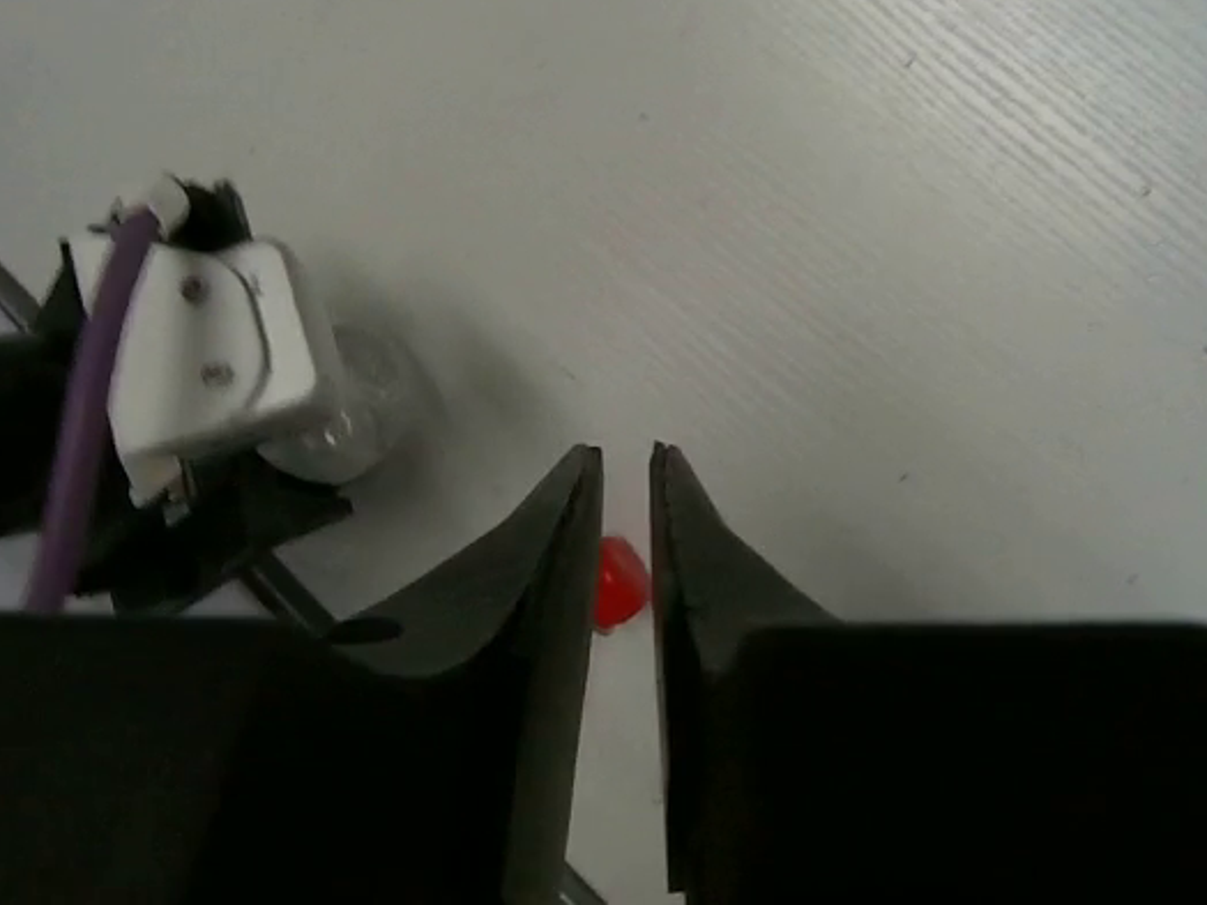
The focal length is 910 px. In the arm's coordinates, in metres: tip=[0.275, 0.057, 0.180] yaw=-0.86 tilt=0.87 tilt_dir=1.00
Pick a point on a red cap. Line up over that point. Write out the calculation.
Red cap: at (618, 583)
Spot straight below the gripper: (801, 385)
Gap right in the image ≈ -0.057 m
Gap up in the image ≈ -0.068 m
Image right, in the arm's axes = (cos(yaw), sin(yaw)) = (cos(-0.86), sin(-0.86)) = (0.652, -0.758)
Image up, in the arm's axes = (-sin(yaw), cos(yaw)) = (0.758, 0.652)
Move = gap right · image right + gap up · image up = -0.057 · (0.652, -0.758) + (-0.068) · (0.758, 0.652) = (-0.089, -0.001) m
Target = tip + move = (0.275, 0.057) + (-0.089, -0.001) = (0.186, 0.056) m
Distance to move = √((-0.089)² + (-0.001)²) = 0.089 m
Already lined up (within 0.02 m)? 0.089 ≥ 0.02, so no
